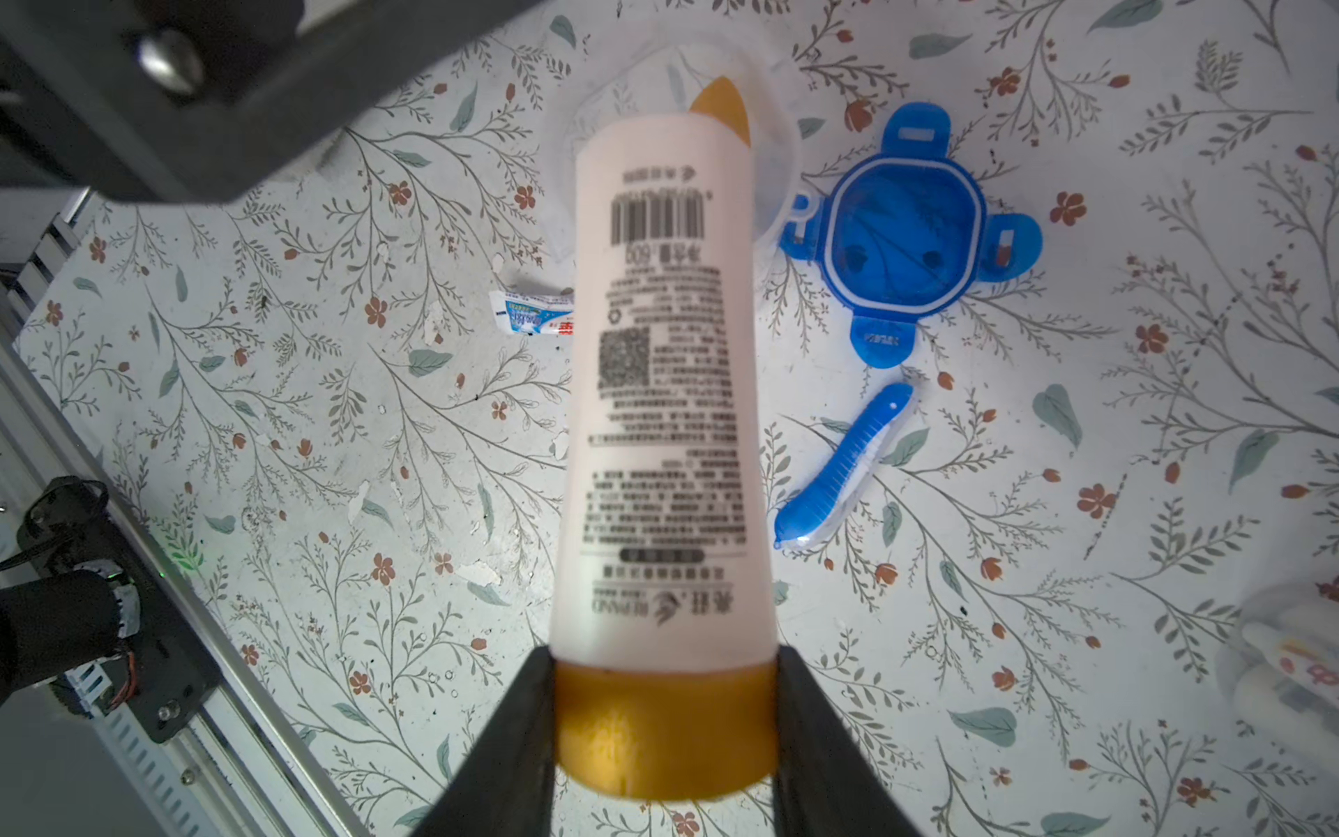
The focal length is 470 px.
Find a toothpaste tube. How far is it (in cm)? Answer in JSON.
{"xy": [527, 315], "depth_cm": 28.3}
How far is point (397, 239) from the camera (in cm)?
31.7
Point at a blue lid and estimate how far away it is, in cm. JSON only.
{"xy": [899, 236], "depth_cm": 25.9}
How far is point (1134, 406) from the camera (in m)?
0.24
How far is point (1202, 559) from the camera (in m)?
0.24
